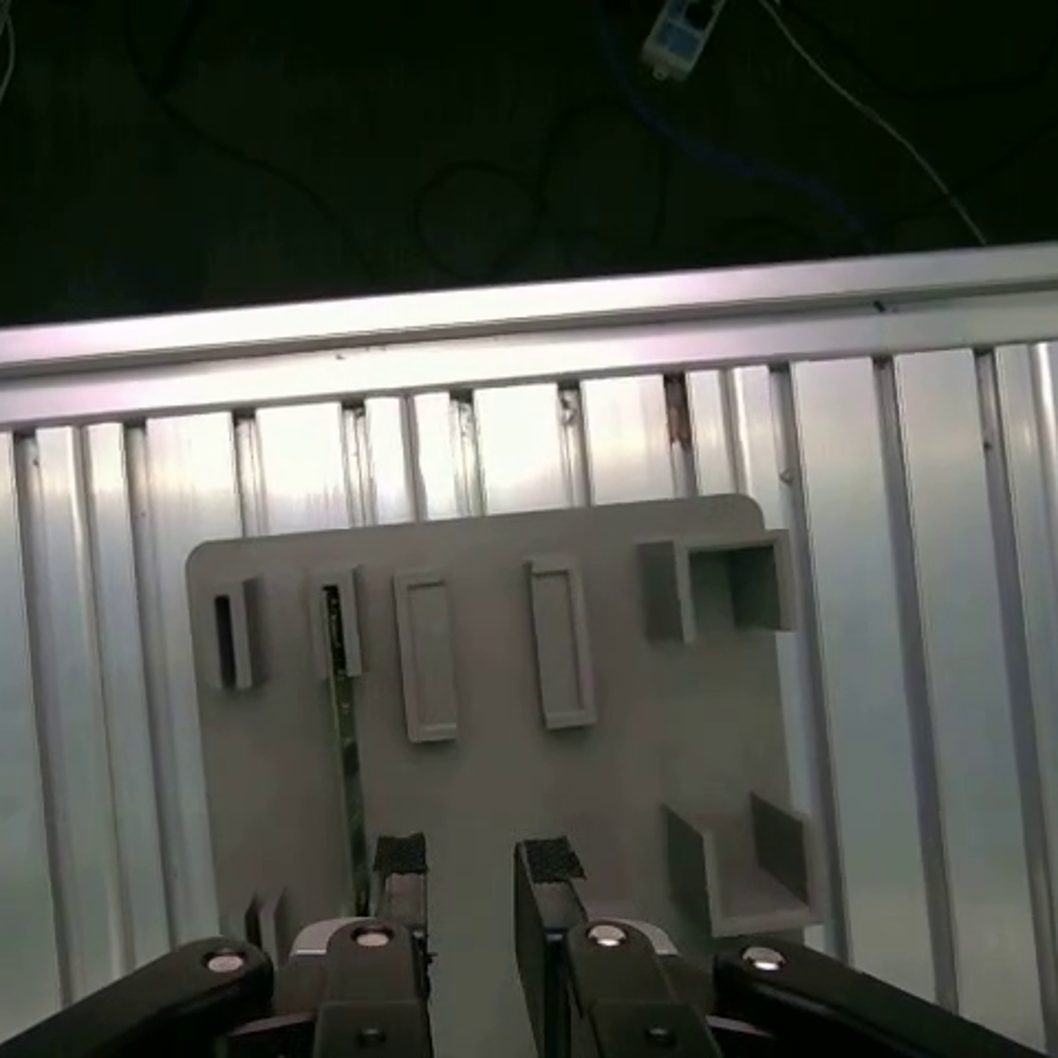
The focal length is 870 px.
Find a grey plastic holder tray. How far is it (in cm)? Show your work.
Pixel: (565, 671)
Edge pixels: (210, 811), (785, 759)
Apparent size = √((785 - 210)² + (811 - 759)²) = 577 px
Real size ≈ 20.6 cm
Distance = focal length × real size / apparent size = 870 × 20.6 / 577 = 31.1 cm
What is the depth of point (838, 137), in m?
1.177
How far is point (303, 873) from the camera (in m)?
0.305
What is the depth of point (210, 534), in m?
0.317
